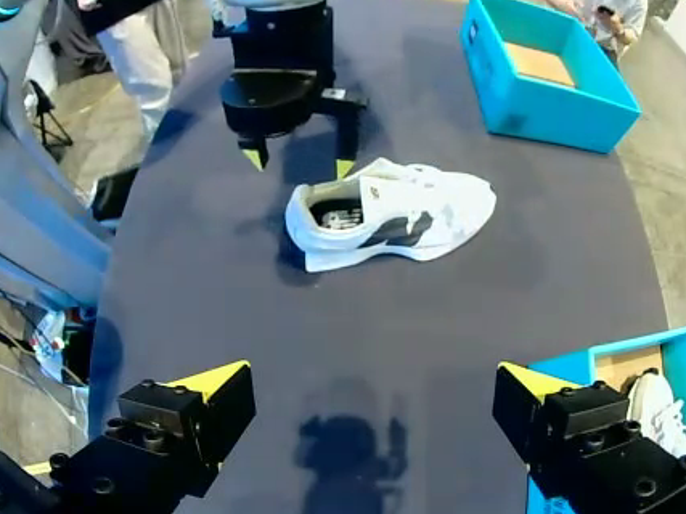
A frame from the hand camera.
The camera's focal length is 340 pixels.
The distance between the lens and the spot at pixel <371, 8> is 0.733 m.
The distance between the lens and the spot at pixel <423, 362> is 0.406 m.
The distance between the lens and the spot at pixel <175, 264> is 0.464 m.
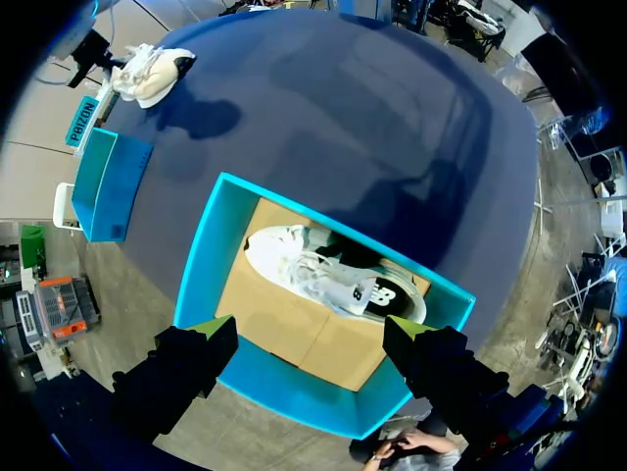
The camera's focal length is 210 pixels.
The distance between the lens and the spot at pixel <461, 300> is 0.220 m.
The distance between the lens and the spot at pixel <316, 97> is 0.359 m.
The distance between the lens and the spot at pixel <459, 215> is 0.326 m.
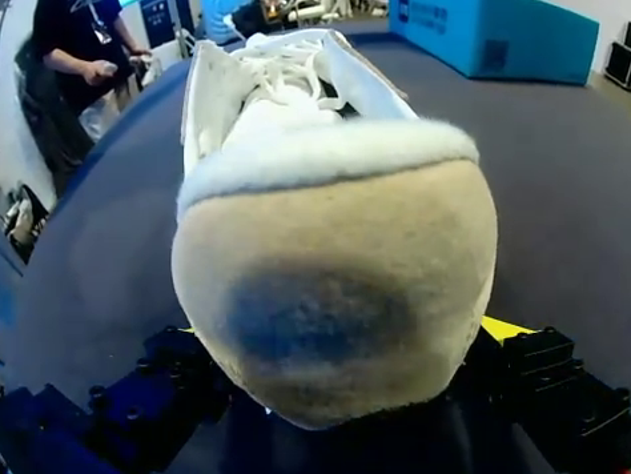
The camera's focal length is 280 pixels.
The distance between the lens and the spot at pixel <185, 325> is 0.149 m.
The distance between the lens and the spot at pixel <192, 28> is 3.161 m.
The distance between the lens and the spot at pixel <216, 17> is 2.238 m.
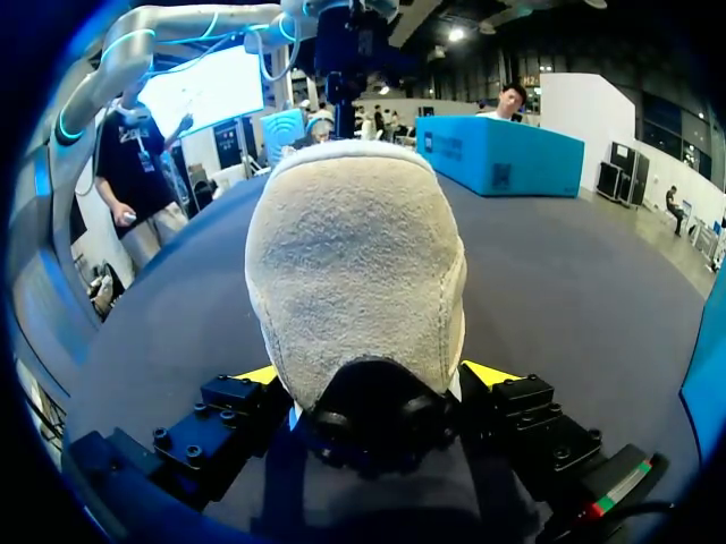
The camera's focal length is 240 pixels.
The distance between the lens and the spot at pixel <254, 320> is 0.174 m.
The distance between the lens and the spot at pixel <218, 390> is 0.064 m.
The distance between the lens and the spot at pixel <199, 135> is 2.825 m.
